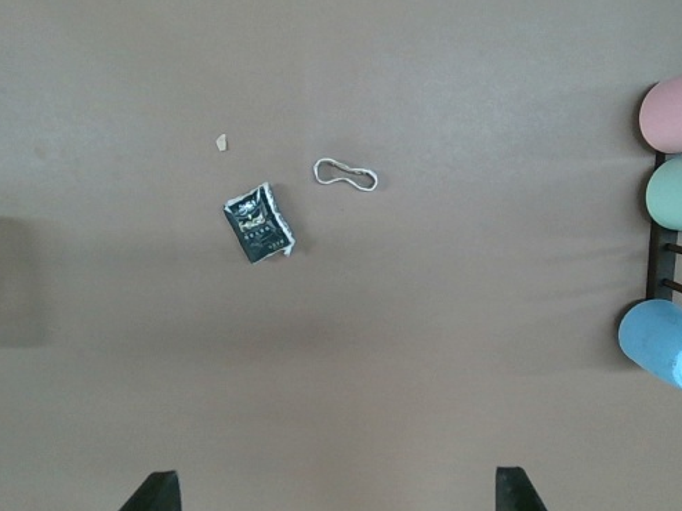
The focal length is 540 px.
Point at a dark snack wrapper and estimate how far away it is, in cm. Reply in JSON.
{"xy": [257, 223], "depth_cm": 57.5}
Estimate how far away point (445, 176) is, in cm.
58.8
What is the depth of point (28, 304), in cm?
63.8
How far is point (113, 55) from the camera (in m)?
0.573
